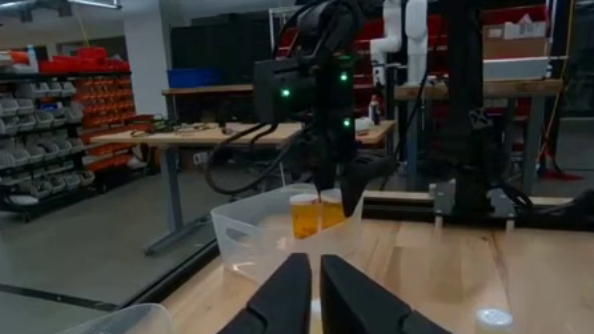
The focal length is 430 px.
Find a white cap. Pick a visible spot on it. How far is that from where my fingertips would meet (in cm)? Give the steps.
Where the fingertips would meet: at (321, 279), depth ≈ 11.0 cm
White cap: at (493, 318), depth ≈ 34.2 cm
Ahead = object depth - fingertip depth = 34.2 - 11.0 = 23.2 cm
Right of the fingertips ≈ 15.9 cm
Down from the fingertips ≈ 7.3 cm
Distance = √(ahead² + right² + down²) = √(23.2² + 15.9² + 7.3²) = 29.1 cm
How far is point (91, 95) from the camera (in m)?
4.681
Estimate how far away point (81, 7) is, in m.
5.783
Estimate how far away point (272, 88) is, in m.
0.506
